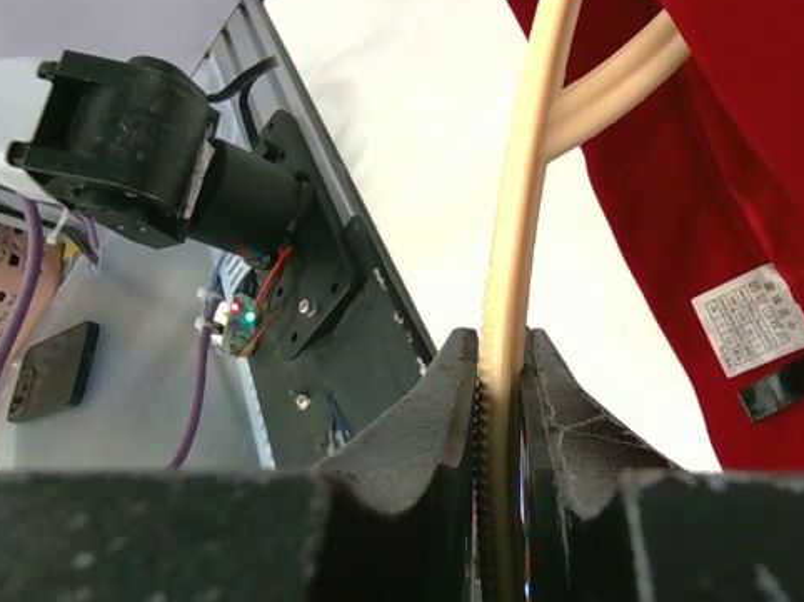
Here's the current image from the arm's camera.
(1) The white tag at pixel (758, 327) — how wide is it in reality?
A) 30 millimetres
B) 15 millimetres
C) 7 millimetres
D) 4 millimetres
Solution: A
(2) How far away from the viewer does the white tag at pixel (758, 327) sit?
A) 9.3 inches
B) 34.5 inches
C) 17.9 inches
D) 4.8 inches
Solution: A
